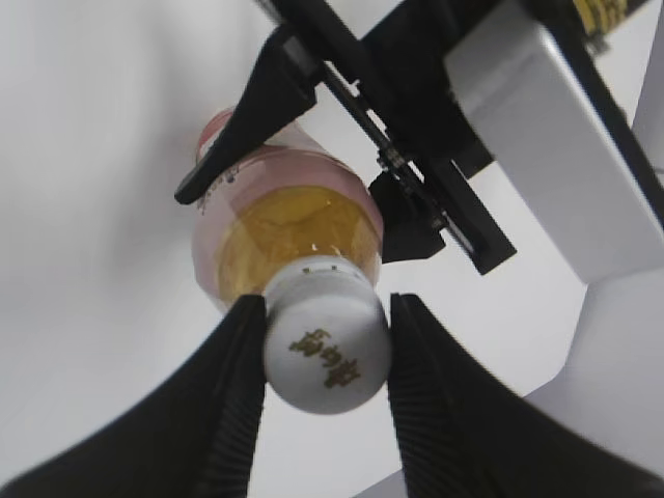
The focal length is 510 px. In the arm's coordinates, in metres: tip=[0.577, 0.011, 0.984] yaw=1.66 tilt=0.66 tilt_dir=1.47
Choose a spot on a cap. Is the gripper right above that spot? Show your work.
Cap: at (328, 347)
Going straight down, the gripper lands at: (329, 337)
Gap right in the image ≈ -0.007 m
Gap up in the image ≈ 0.006 m
Image right, in the arm's axes = (cos(yaw), sin(yaw)) = (cos(1.66), sin(1.66)) = (-0.089, 0.996)
Image up, in the arm's axes = (-sin(yaw), cos(yaw)) = (-0.996, -0.089)
Move = gap right * image right + gap up * image up = -0.007 * (-0.089, 0.996) + 0.006 * (-0.996, -0.089) = (-0.005, -0.008) m
Goal = tip + move = (0.577, 0.011) + (-0.005, -0.008) = (0.572, 0.003) m
Distance to move = sqrt((-0.005)^2 + (-0.008)^2) = 0.009 m
Lined up (within 0.02 m)? 0.009 < 0.02, so yes
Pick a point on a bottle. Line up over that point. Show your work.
Bottle: at (316, 284)
Going straight down, the gripper lands at: (329, 337)
Gap right in the image ≈ -0.003 m
Gap up in the image ≈ 0.015 m
Image right, in the arm's axes = (cos(yaw), sin(yaw)) = (cos(1.66), sin(1.66)) = (-0.089, 0.996)
Image up, in the arm's axes = (-sin(yaw), cos(yaw)) = (-0.996, -0.089)
Move = gap right * image right + gap up * image up = -0.003 * (-0.089, 0.996) + 0.015 * (-0.996, -0.089) = (-0.015, -0.004) m
Goal = tip + move = (0.577, 0.011) + (-0.015, -0.004) = (0.562, 0.007) m
Distance to move = sqrt((-0.015)^2 + (-0.004)^2) = 0.016 m
Lined up already (within 0.02 m)? 0.016 < 0.02, so yes
